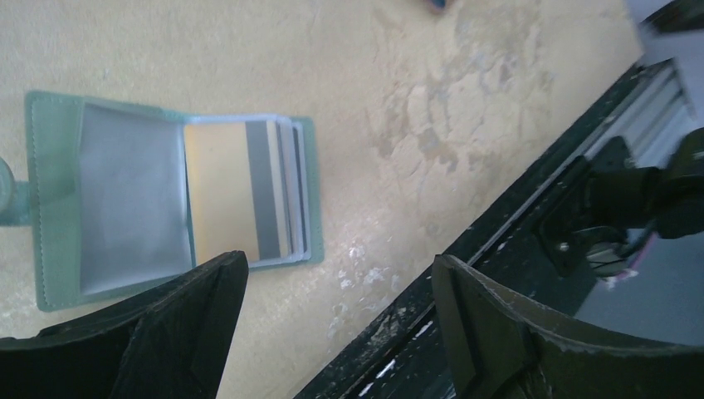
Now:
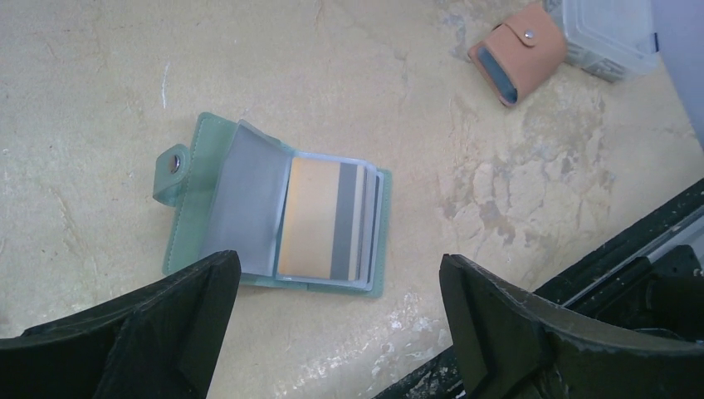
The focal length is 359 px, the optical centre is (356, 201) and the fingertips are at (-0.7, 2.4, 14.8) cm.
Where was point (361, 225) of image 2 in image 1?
[284, 191]
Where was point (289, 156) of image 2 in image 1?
[178, 124]
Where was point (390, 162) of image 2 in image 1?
[309, 105]
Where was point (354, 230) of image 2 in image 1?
[276, 199]
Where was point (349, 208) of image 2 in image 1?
[267, 174]
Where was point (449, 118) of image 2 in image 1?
[371, 38]
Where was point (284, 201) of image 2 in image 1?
[185, 181]
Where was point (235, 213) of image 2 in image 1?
[120, 213]
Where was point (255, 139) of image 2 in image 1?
[118, 116]
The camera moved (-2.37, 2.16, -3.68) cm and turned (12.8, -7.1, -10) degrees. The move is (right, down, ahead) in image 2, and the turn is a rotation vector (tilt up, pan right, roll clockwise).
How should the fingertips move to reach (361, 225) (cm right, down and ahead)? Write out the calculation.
Match in image 1: (284, 191)
Lens distortion: small
Corrected for the turn = (284, 191) rotated by (-12.8, 7.1, 10) degrees = (324, 263)
Disparity in y = 263 - 225 = 38 px
Pixels from centre = 263 - 201 = 62 px
Depth = (focal length * move down - pixels from centre * move ahead) / disparity = (359 * 2.16 - 62 * (-3.68)) / 38 = (775.44 - (-228.16)) / 38 = 1003.6 / 38 = 26.4 cm
Right of the camera = (x - centre x) * depth / focal length = (361 - 356) * 26.4 / 359 = 0.4 cm
Down from the camera = (y - centre y) * depth / focal length = (225 - 201) * 26.4 / 359 = 1.8 cm
Offset = (right, down, depth) - fingertips = (0.4, 1.8, 26.4) - (-0.7, 2.4, 14.8) = (1.1, -0.6, 11.6) cm
Would closing now pinch that exact spot? no
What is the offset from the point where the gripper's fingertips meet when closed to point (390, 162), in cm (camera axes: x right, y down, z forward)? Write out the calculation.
Match in image 1: (309, 105)
Lens distortion: small
Corrected for the turn = (309, 105) rotated by (-12.8, 7.1, 10) degrees = (364, 185)
Disparity in x = 364 - 390 = -26 px
Pixels from centre = 364 - 356 = 8 px
Depth = (focal length * move right - pixels from centre * move ahead) / disparity = (359 * (-2.37) - 8 * (-3.68)) / (-26) = (-850.83 - (-29.44)) / (-26) = -821.39 / (-26) = 31.6 cm
Right of the camera = (x - centre x) * depth / focal length = (390 - 356) * 31.6 / 359 = 3.0 cm
Down from the camera = (y - centre y) * depth / focal length = (162 - 201) * 31.6 / 359 = -3.4 cm
Offset = (right, down, depth) - fingertips = (3.0, -3.4, 31.6) - (-0.7, 2.4, 14.8) = (3.7, -5.8, 16.8) cm
Would closing now pinch that exact spot? no
